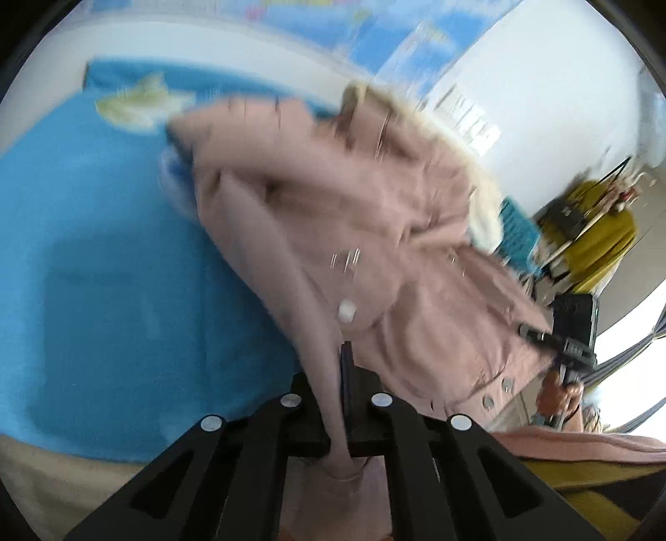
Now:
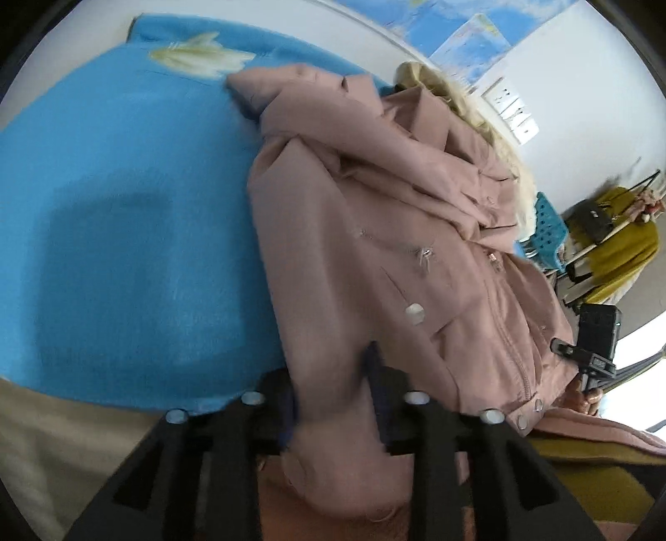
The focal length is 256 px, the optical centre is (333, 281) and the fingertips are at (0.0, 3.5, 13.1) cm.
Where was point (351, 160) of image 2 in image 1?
[278, 182]
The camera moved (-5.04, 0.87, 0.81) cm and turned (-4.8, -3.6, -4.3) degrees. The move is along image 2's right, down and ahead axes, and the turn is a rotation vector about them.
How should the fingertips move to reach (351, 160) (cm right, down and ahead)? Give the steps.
In image 1: (278, 182)
Lens distortion: too large to triangulate
Depth ~ 17.9 cm
Right of the camera ~ 1.4 cm
Down from the camera ~ -9.2 cm
From the fingertips = (right, down, depth) - fingertips = (1.4, -9.2, 17.9) - (0.0, 3.5, 13.1) = (1.4, -12.7, 4.8) cm
Is that point where the fingertips would close? no
